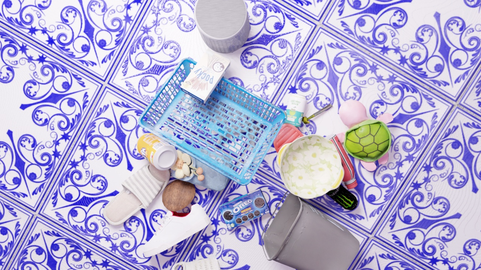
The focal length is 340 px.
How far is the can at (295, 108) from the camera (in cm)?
107.4
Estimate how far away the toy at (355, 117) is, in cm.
105.9
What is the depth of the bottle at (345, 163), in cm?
108.0
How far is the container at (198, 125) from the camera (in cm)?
102.1
